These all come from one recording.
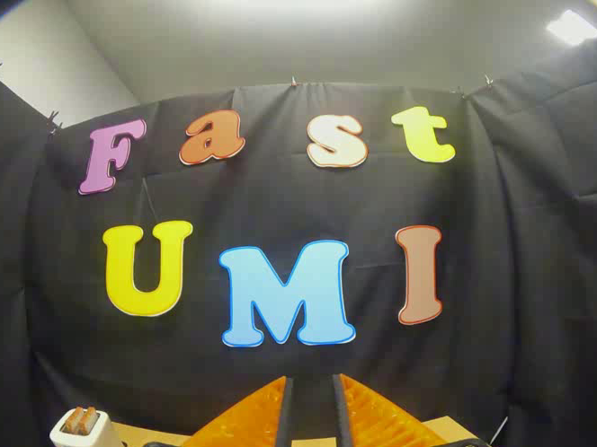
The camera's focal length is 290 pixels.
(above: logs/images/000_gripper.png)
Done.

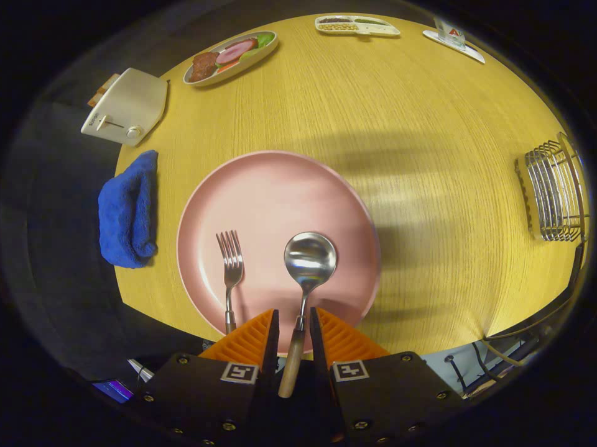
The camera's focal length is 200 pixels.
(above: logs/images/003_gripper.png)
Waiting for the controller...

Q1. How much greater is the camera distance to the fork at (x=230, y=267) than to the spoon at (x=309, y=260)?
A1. 2.5 centimeters

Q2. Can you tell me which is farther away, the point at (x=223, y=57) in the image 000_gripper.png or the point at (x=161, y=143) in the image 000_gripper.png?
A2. The point at (x=223, y=57) in the image 000_gripper.png

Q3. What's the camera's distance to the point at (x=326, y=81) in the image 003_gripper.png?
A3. 17.9 centimeters

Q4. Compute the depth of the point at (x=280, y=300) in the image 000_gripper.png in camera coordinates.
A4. 73.4 centimeters

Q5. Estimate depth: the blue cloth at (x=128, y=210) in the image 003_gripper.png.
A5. 20.6 centimeters

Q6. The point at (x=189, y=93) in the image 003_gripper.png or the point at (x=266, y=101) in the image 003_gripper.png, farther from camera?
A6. The point at (x=189, y=93) in the image 003_gripper.png

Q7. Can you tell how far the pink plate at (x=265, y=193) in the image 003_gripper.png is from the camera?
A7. 18.3 centimeters

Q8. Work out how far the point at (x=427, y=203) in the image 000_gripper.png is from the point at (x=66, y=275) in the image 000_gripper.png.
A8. 115.4 centimeters

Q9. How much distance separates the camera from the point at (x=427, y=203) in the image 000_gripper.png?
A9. 82.3 centimeters

